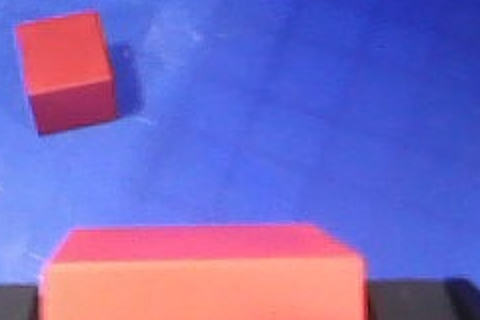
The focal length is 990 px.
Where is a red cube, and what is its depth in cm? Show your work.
Position in the image: (69, 79)
Opposite edges: (58, 18), (77, 127)
Apparent span = √((77 − 58)² + (127 − 18)²) = 111 px
True span ≈ 4.6 cm
Distance from the camera = focal length × true span ÷ apparent span = 990 × 4.6 ÷ 111 = 41.0 cm
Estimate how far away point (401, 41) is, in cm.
44.9
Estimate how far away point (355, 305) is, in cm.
10.4
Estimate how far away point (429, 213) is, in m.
0.401
